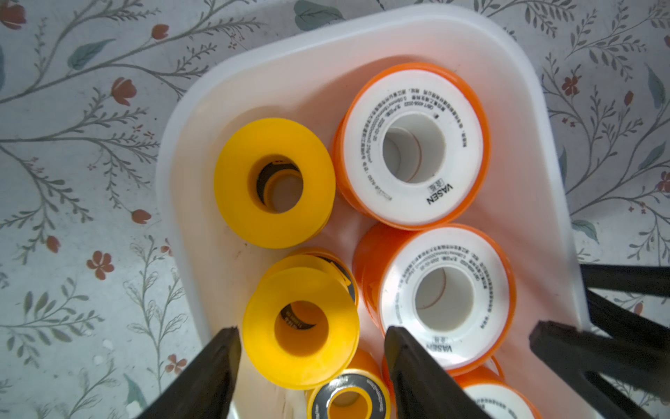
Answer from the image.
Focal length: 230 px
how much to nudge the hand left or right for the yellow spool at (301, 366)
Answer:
Roughly 0.8 centimeters to the left for the yellow spool at (301, 366).
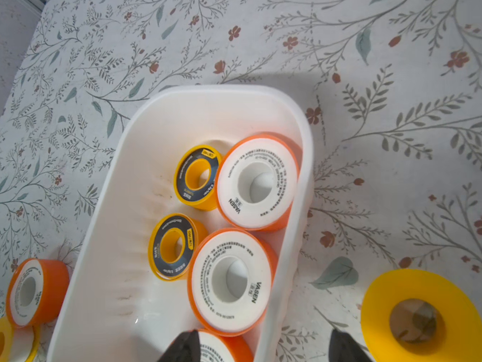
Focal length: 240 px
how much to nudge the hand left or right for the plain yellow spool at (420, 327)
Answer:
Roughly 9.9 centimeters to the right for the plain yellow spool at (420, 327).
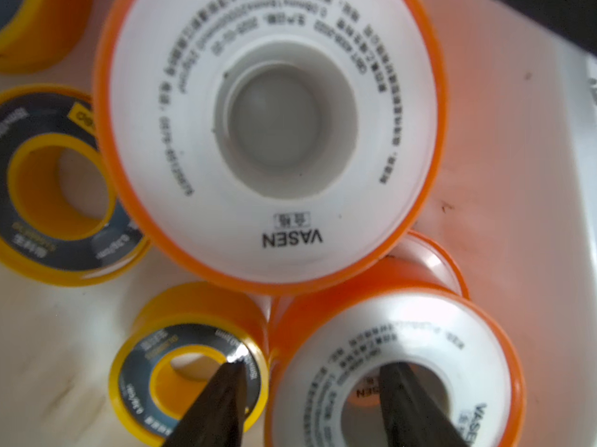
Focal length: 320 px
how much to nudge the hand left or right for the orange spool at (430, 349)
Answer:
Roughly 2.7 centimeters to the right for the orange spool at (430, 349).
